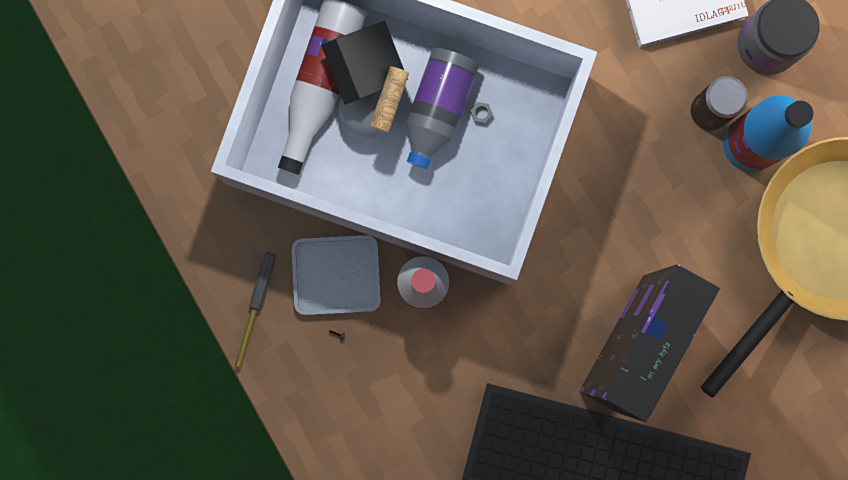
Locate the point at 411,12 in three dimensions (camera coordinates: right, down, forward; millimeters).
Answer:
(-16, -295, 2239)

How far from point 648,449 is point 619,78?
0.493 m

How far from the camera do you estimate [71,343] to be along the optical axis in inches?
121.44

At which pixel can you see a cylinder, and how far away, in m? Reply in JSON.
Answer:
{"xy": [389, 99], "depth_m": 2.194}

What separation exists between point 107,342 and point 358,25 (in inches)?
41.69

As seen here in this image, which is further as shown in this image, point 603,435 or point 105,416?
point 105,416

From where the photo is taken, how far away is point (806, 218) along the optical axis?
229.5 centimetres

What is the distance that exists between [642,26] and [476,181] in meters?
0.300

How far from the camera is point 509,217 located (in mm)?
2296

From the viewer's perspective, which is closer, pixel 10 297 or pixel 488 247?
pixel 488 247

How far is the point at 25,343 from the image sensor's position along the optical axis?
3.085 meters

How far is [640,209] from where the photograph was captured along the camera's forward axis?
2300mm

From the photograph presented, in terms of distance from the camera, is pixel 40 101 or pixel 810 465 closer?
pixel 810 465

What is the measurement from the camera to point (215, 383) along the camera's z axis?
3.080 metres

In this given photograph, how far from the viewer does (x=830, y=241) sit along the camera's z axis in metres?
2.294

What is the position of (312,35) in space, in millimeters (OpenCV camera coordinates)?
(-146, -268, 2264)

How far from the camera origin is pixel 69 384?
3.080 meters

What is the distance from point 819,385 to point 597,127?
0.450m
